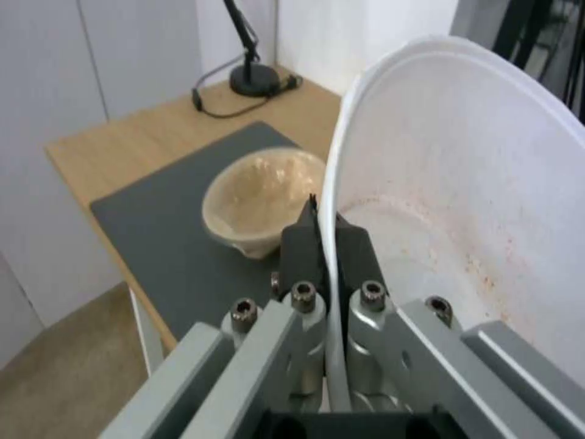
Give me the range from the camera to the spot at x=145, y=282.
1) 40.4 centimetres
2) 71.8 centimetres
1) 40.4 centimetres
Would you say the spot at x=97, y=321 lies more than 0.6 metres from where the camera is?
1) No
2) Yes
2) Yes
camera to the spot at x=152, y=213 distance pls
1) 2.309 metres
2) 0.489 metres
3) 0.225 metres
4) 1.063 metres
2) 0.489 metres
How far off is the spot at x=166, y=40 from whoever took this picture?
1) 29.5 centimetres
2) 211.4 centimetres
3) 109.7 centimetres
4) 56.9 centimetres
3) 109.7 centimetres
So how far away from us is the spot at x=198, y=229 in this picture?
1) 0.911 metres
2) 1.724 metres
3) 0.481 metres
3) 0.481 metres
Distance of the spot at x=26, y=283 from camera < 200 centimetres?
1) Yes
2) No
1) Yes
